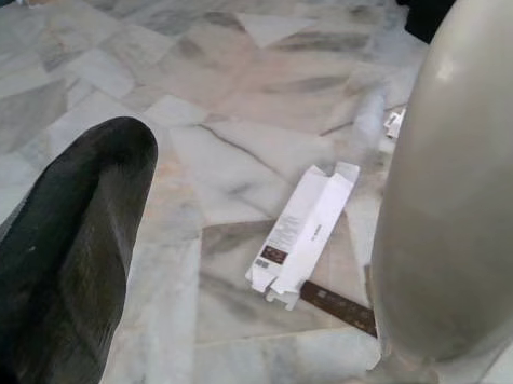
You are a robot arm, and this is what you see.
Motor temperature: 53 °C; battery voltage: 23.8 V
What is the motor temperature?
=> The motor temperature is 53 °C.
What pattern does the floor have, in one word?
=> Marbled
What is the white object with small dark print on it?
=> It is an opened, flattened cardboard box.
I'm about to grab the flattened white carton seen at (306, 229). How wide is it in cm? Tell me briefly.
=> Close to 10.7 centimeters.
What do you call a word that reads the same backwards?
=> A palindrome
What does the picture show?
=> An opened white carton and a dark brown strip lie on a stone floor, with a dark rounded shape on the left and a smooth greyish one on the right.
